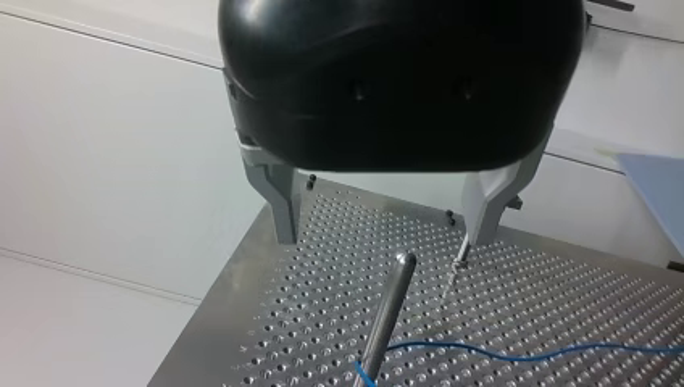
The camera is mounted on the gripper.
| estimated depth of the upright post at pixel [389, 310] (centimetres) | 25.1 |
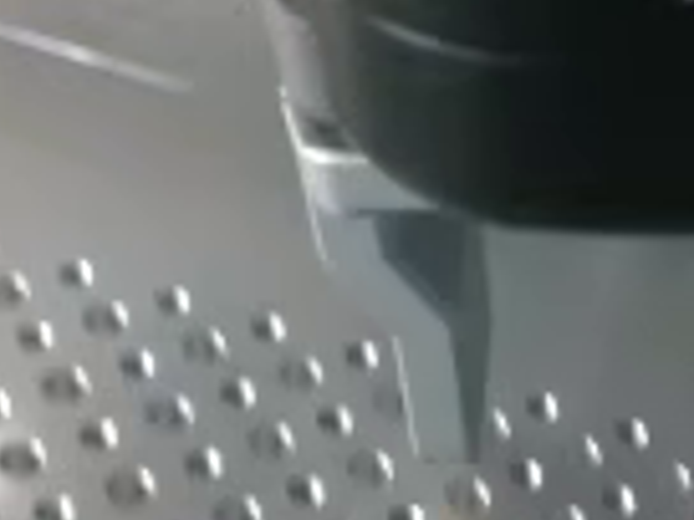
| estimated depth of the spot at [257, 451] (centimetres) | 30.9 |
